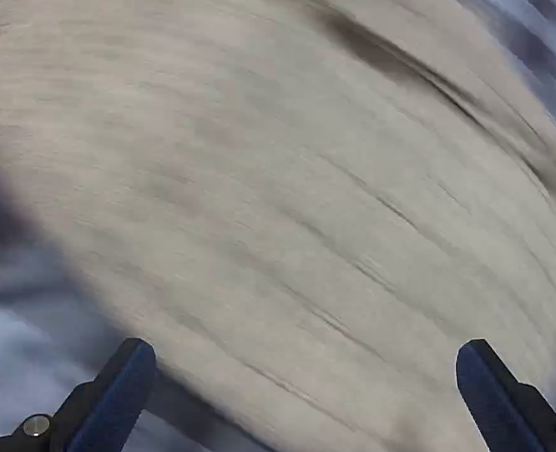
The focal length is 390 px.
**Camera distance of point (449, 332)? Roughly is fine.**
22 cm.

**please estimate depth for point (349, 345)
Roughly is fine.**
21 cm.

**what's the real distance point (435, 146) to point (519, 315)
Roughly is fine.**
14 cm.

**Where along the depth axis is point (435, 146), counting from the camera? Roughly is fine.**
25 cm.

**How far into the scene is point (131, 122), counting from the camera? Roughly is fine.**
22 cm.

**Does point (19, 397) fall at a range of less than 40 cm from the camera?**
Yes.

